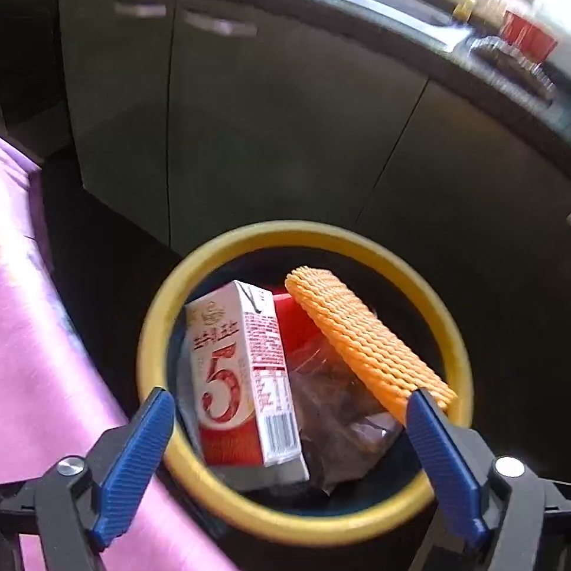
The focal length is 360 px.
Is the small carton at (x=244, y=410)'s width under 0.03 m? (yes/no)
No.
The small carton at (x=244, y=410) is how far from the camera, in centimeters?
20.0 cm.
